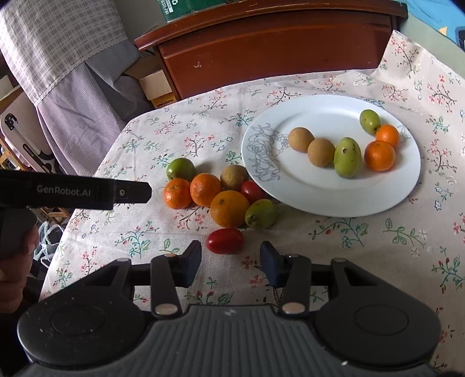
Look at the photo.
Width of the green fruit at pixel (262, 214) please.
1) 0.017m
2) 0.027m
2)
